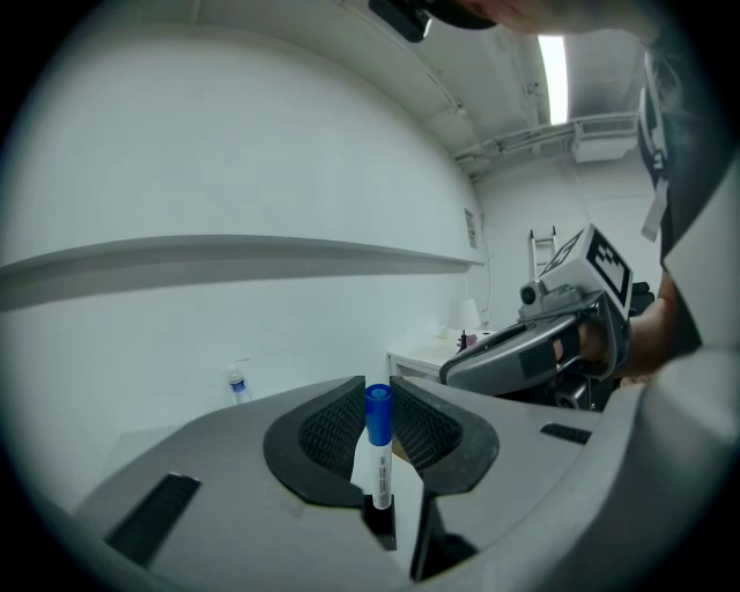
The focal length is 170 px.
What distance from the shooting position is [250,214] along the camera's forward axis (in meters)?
0.449

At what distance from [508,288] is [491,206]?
4.130ft

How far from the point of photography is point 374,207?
81.3 cm

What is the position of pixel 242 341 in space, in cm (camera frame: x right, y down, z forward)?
(-47.2, 17.3, 54.7)

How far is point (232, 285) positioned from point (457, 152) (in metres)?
2.600

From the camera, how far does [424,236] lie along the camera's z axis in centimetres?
111.6

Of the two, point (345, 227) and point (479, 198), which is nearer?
point (345, 227)

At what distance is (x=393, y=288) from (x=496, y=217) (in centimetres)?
231.6

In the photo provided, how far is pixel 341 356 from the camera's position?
0.829 metres

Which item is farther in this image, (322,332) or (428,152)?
(428,152)

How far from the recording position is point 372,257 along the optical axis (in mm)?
962

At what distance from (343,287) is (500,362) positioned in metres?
0.782

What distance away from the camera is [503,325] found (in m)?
2.238

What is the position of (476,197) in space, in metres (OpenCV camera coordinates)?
(1.665, -1.533, 2.266)

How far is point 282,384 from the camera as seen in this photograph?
64.0cm

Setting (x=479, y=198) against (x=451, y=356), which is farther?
(x=479, y=198)

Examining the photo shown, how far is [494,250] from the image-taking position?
2.241m

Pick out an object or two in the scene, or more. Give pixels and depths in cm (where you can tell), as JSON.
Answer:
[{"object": "blue cap", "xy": [377, 429], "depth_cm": 10.2}, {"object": "small black pen holder", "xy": [379, 518]}]
